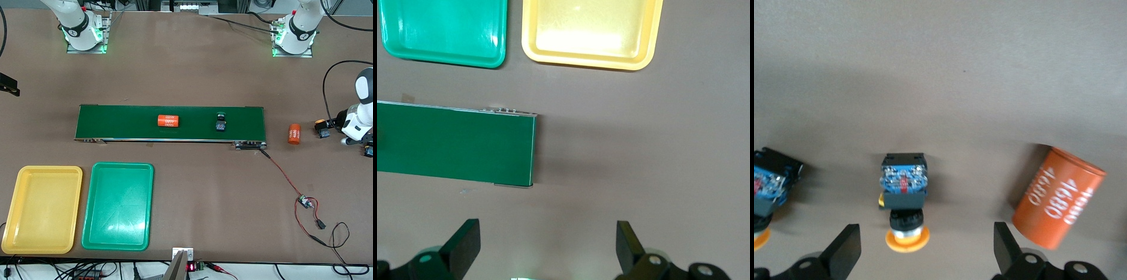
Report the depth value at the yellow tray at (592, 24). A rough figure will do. 473 millimeters
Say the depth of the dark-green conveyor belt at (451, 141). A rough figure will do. 475 millimeters
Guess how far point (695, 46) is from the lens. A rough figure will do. 475 millimeters
